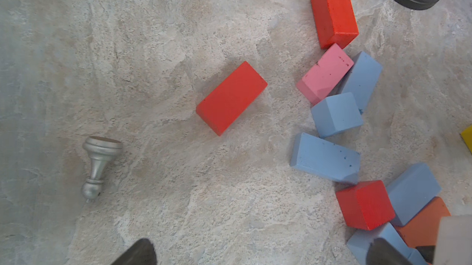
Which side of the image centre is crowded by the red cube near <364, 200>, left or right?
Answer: right
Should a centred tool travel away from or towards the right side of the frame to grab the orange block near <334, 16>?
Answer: towards
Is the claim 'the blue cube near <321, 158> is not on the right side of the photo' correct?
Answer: no
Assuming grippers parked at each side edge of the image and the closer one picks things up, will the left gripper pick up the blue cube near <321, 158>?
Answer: no
